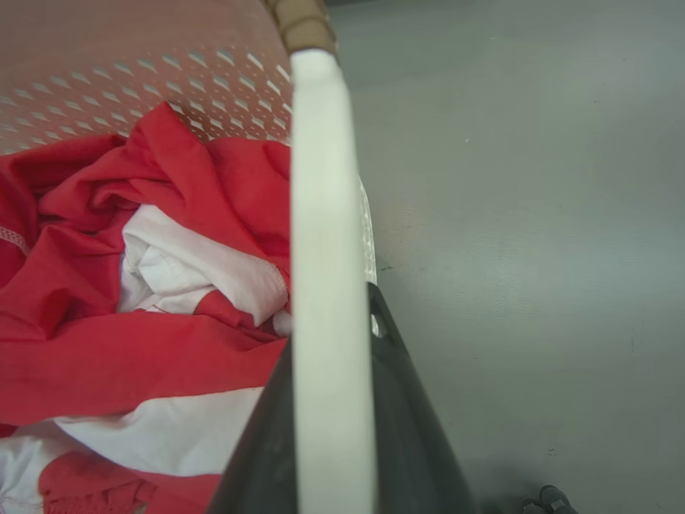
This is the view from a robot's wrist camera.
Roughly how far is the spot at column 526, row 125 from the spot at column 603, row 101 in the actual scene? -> 7.0 centimetres
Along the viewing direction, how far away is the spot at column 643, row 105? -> 29.8 centimetres
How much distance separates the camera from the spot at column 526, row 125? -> 30.5 centimetres
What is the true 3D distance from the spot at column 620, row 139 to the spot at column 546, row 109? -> 7.0 centimetres
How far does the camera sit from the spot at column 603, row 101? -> 30.1 centimetres
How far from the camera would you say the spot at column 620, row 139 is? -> 29.8 centimetres
